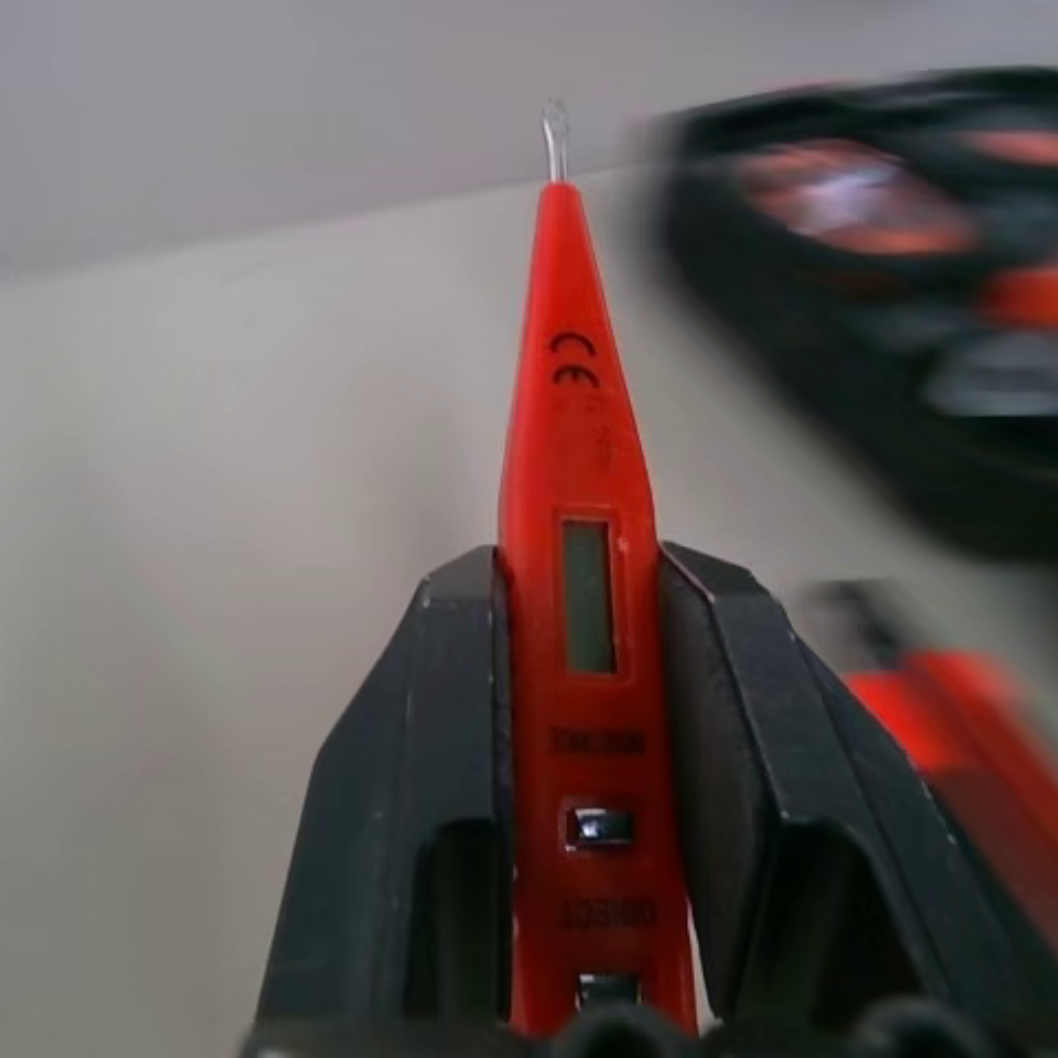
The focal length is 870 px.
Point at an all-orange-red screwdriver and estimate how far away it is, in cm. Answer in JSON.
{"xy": [600, 887], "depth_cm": 7.5}
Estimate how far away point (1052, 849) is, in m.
0.122
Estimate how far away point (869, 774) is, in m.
0.063
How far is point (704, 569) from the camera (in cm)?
8.7
